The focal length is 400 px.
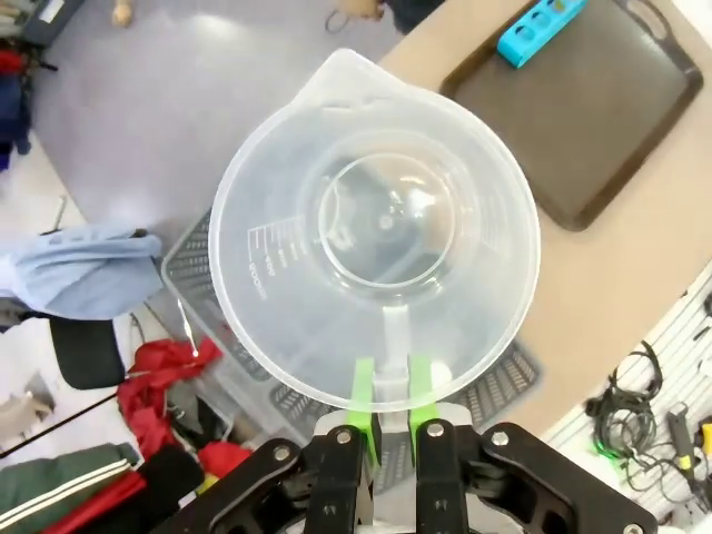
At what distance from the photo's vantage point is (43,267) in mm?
1023

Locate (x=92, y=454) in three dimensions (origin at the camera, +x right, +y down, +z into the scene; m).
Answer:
(-0.795, 0.540, 0.934)

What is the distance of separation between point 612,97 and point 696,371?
0.60 metres

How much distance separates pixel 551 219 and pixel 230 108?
56.66 inches

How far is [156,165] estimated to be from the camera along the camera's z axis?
5.390ft

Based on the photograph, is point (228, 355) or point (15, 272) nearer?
point (228, 355)

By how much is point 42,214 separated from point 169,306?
1.12 metres

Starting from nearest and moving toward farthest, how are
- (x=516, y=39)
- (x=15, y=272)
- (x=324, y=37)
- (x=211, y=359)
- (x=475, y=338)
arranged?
1. (x=475, y=338)
2. (x=516, y=39)
3. (x=15, y=272)
4. (x=324, y=37)
5. (x=211, y=359)

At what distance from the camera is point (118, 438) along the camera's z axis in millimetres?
1884

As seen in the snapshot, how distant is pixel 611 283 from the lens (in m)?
0.53

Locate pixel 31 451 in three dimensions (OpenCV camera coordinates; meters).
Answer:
(-2.512, 1.363, 2.130)

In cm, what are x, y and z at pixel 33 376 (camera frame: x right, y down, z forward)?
(-217.0, 68.9, 200.4)

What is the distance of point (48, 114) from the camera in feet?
5.77

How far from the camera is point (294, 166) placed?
13.7cm

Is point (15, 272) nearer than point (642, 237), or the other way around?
point (642, 237)

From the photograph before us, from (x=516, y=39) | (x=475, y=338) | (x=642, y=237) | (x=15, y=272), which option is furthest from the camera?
(x=15, y=272)

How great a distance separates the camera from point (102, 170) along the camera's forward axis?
1705mm

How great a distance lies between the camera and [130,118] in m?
1.64

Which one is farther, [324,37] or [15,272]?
[324,37]

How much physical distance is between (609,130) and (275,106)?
52.32 inches

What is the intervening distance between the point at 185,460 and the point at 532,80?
5.381 feet

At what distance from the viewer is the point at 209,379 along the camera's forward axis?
1.63 metres

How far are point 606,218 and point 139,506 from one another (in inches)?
57.05
